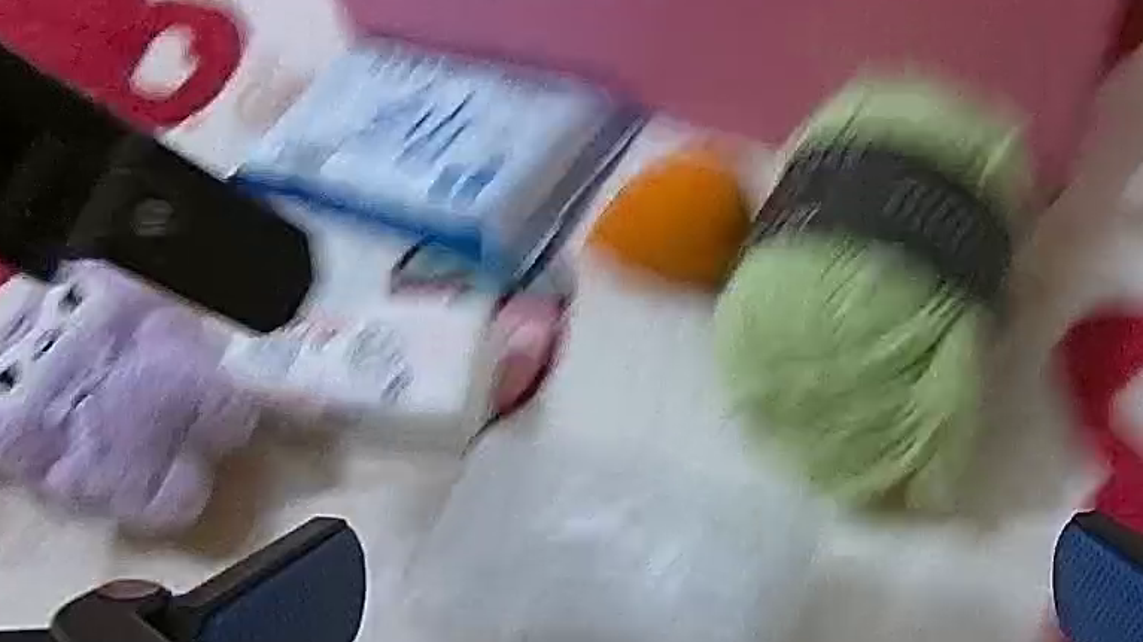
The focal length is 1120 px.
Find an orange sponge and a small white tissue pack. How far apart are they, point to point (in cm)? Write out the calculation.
Orange sponge: pixel (672, 222), depth ≈ 33.2 cm
Small white tissue pack: pixel (386, 364), depth ≈ 29.8 cm
Difference in the image plane ≈ 8.8 cm
Depth difference = 33.2 − 29.8 = 3.4 cm
Total distance = √(difference in the image plane² + depth difference²) = √(8.8² + 3.4²) = 9.4 cm
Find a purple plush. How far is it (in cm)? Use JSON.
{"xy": [96, 386], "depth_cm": 26.5}
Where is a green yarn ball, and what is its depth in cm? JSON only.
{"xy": [871, 319], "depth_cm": 26.5}
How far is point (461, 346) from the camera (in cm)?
30.4
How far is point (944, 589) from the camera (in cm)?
27.0
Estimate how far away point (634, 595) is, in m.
0.270
